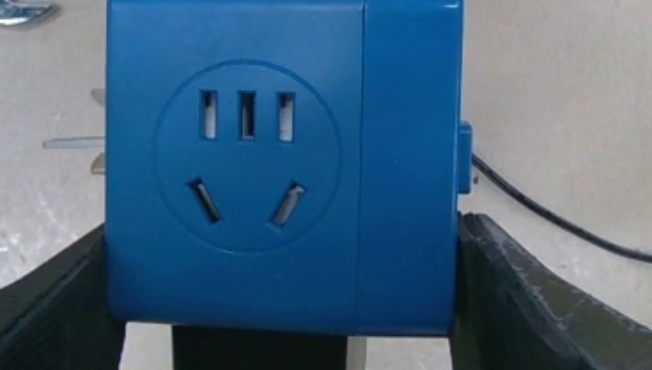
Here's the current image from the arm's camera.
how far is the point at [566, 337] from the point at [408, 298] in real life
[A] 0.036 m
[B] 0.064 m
A
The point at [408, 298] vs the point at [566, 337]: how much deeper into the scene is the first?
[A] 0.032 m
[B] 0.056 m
A
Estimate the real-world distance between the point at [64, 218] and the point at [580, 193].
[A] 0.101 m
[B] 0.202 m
B
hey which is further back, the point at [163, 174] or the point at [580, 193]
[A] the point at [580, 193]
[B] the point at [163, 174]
A
